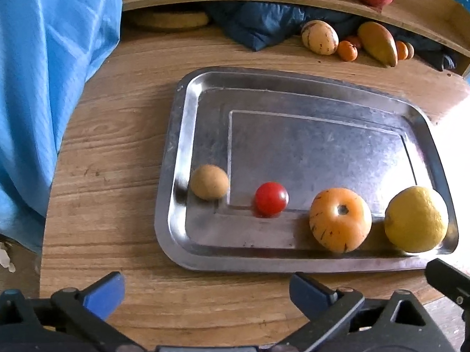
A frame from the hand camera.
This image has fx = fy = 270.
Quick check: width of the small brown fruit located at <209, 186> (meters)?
Edge to edge, the small brown fruit located at <209, 186> spans 0.031 meters.
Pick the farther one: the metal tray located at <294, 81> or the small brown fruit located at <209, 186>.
From the camera's viewpoint, the farther of the metal tray located at <294, 81> and the small brown fruit located at <209, 186> is the metal tray.
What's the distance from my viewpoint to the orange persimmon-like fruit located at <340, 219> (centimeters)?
The distance from the camera to the orange persimmon-like fruit located at <340, 219> is 16.7 centimeters.
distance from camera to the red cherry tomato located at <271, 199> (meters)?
From the lens, the red cherry tomato located at <271, 199> is about 0.198 meters away.
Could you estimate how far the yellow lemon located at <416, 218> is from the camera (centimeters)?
In this image, the depth of the yellow lemon located at <416, 218> is roughly 15.5 centimeters.
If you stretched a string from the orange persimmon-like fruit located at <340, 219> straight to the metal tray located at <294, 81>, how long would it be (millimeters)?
Straight-line distance, the orange persimmon-like fruit located at <340, 219> to the metal tray located at <294, 81>: 167 millimeters.
